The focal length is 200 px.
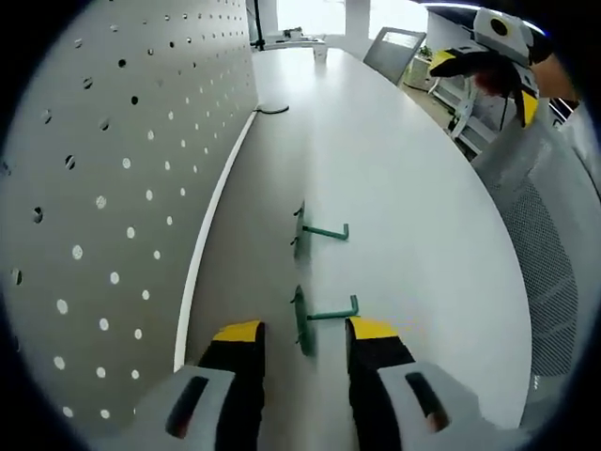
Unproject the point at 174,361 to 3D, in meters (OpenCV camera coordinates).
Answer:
(-0.091, 0.093, 0.095)

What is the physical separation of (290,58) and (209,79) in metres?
0.903

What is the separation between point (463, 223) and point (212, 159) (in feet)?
0.876

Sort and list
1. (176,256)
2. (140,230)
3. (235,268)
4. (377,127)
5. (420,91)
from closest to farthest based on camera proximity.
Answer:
(140,230) → (176,256) → (235,268) → (377,127) → (420,91)

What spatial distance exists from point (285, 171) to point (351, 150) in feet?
0.285

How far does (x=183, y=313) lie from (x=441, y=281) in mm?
206

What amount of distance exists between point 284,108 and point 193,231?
0.267 metres

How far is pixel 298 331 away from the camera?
12.0cm

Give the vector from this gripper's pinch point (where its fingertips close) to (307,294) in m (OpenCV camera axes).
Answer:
(0.006, -0.005, 0.010)

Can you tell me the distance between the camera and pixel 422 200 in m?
0.179

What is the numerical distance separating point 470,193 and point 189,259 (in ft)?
1.055

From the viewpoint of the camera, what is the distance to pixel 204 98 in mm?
132

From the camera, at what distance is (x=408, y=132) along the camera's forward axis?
0.258 meters

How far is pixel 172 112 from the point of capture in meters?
0.096

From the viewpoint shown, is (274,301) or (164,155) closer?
(164,155)

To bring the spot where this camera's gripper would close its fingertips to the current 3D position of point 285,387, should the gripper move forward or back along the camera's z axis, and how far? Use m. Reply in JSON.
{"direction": "back", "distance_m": 0.026}

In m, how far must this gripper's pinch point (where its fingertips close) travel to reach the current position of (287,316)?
0.011

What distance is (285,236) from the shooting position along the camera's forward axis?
0.161m

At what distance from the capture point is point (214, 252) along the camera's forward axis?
0.153 m

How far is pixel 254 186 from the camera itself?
19.3cm

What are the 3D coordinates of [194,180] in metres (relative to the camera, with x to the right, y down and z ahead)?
(-0.088, -0.040, 0.142)

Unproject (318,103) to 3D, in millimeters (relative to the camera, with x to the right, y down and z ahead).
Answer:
(29, -230, 311)

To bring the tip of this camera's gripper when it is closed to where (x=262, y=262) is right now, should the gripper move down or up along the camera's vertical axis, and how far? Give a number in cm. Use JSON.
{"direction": "up", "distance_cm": 2.5}

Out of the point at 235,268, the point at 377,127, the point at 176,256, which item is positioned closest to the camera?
the point at 176,256

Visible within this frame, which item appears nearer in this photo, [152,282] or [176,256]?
[152,282]

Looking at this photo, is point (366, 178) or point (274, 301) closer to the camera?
point (274, 301)

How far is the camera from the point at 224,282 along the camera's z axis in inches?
5.48
